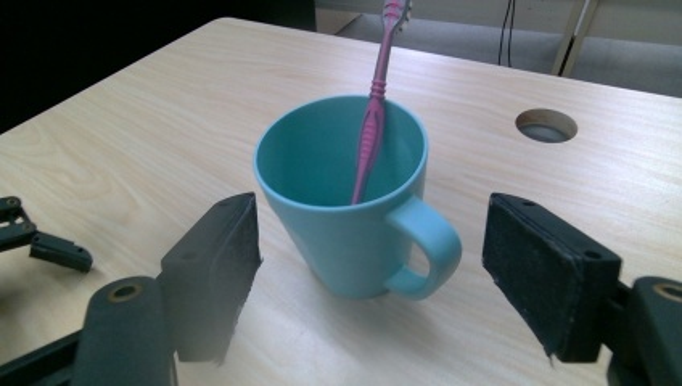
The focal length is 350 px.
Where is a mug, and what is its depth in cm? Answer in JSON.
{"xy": [354, 238], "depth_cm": 16.2}
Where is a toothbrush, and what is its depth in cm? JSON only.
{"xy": [375, 119], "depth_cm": 19.3}
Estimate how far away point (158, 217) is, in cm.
30.0
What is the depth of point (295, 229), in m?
0.167
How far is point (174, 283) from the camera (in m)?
0.066
